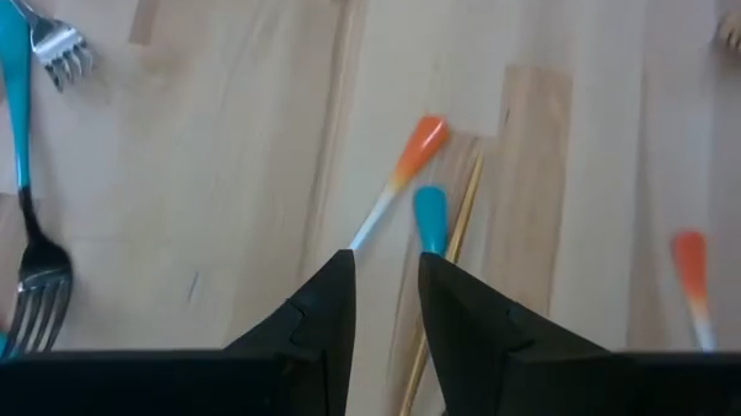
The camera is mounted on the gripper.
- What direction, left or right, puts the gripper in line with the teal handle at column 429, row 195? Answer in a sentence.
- The teal handle at column 429, row 195 lies to the gripper's right.
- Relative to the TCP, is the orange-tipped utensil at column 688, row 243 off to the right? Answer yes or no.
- Yes
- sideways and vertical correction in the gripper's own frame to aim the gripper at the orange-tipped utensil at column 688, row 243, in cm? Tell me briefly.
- Move the gripper 18.6 centimetres right and 4.8 centimetres down.
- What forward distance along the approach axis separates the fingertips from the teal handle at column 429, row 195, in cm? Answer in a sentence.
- To be level with the teal handle at column 429, row 195, the gripper must still advance 11.3 centimetres.
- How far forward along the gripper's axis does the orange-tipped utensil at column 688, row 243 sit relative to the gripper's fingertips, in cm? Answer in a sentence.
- Projected onto the approach axis, the distance from the fingertips to the orange-tipped utensil at column 688, row 243 comes to 11.2 centimetres.
